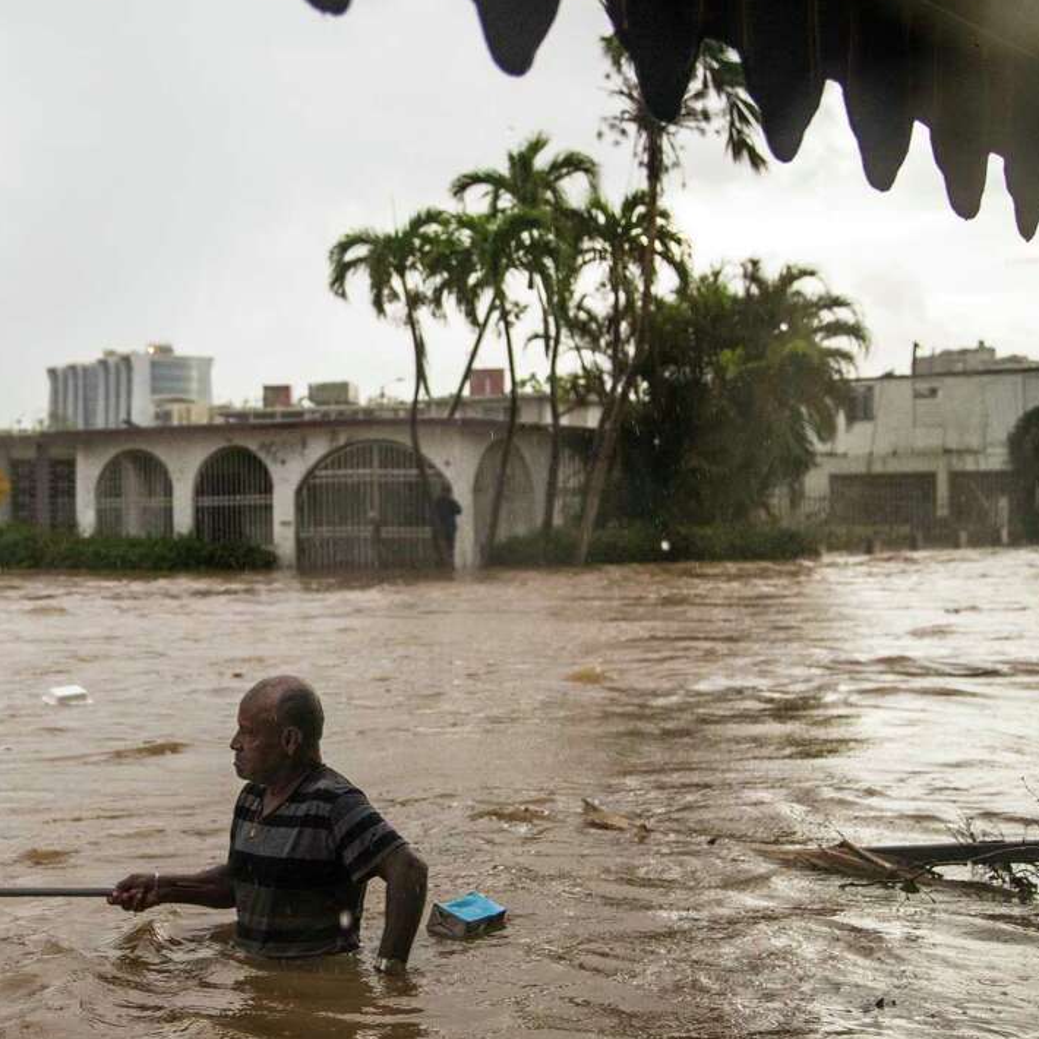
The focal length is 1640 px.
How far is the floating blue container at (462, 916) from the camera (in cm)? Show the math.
Edge pixels: (428, 930), (505, 907)
Physical size ≈ 26.3 cm
Apparent size = √((505 − 428)² + (930 − 907)²) = 80 px
Distance = focal length × physical size ÷ apparent size = 1640 × 26.3 ÷ 80 = 539.1 cm
